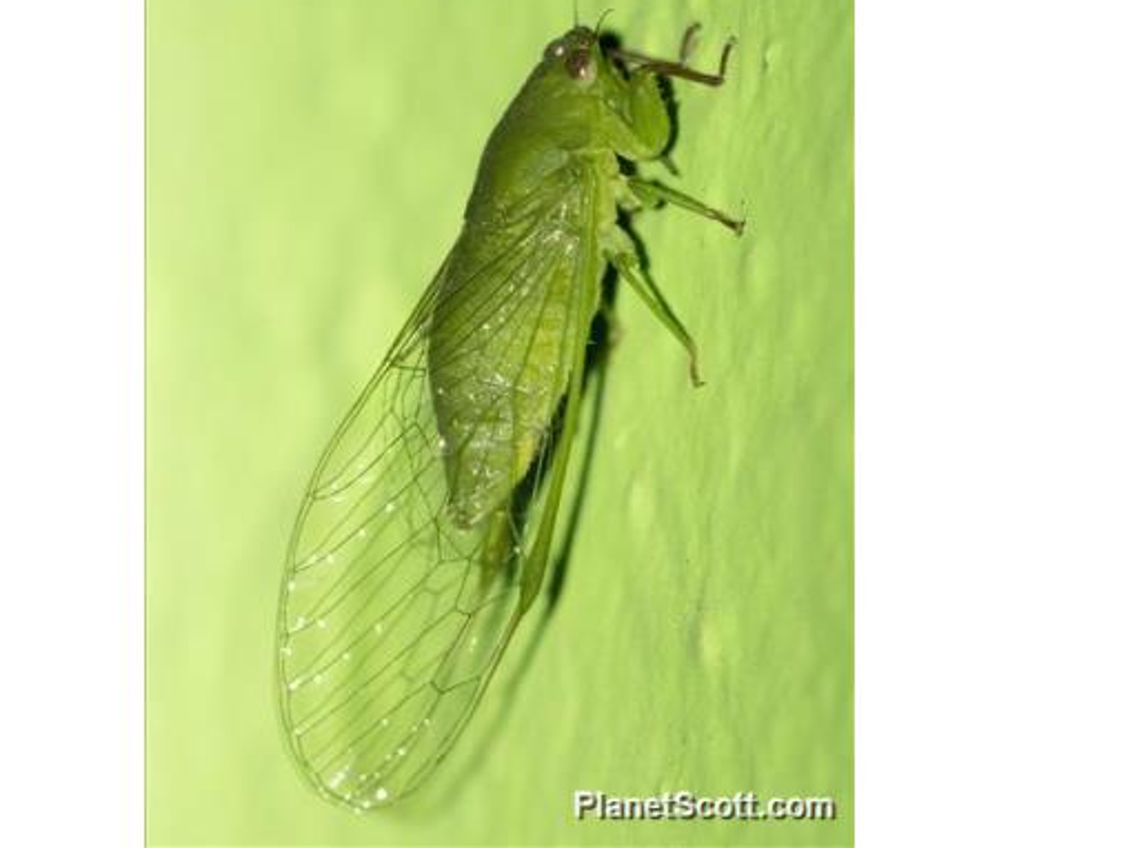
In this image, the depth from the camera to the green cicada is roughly 3.0 inches.
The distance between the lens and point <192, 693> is 2.8 inches.
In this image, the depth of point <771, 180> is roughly 2.6 inches.
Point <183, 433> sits 2.9 inches from the camera.
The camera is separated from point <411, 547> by 2.9 inches.
